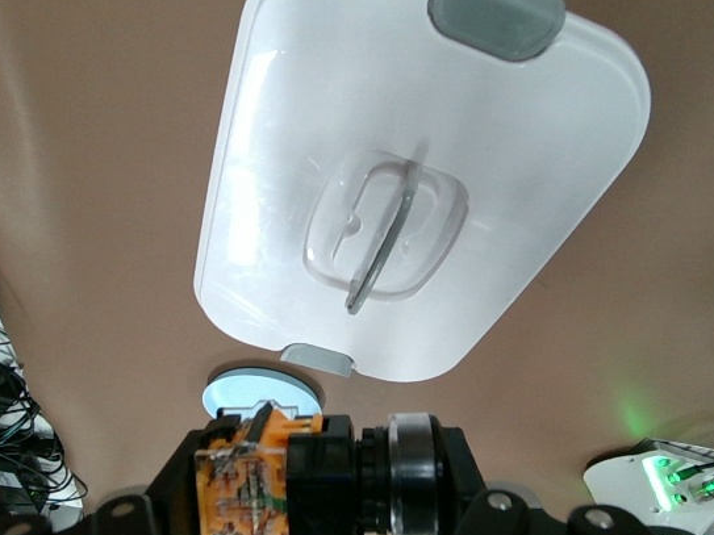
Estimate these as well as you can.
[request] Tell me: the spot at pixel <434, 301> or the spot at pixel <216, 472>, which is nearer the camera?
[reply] spot at pixel <216, 472>
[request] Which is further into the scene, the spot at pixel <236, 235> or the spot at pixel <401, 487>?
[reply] spot at pixel <236, 235>
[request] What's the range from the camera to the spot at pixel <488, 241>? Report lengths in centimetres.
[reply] 34.6
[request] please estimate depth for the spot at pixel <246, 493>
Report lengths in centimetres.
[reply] 13.1
